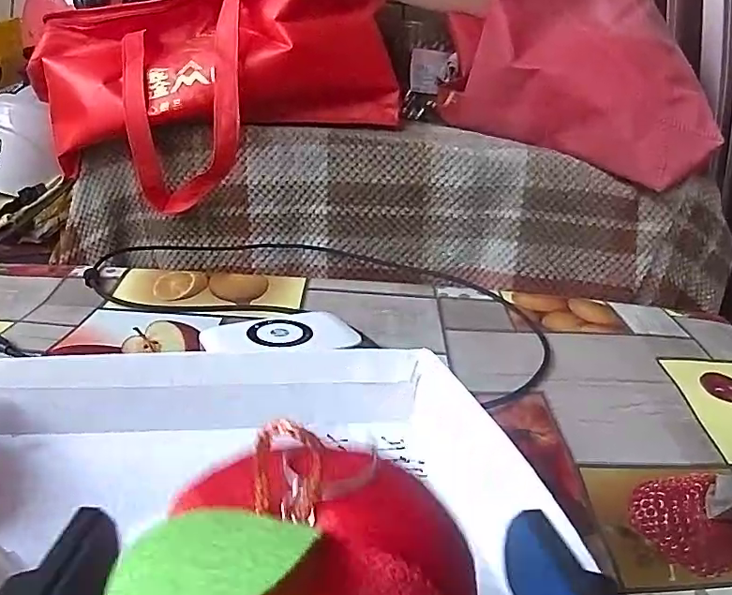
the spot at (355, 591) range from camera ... 9 cm.
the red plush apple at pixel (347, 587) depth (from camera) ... 9 cm.
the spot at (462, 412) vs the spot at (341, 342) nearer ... The spot at (462, 412).
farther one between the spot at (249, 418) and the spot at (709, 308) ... The spot at (709, 308).
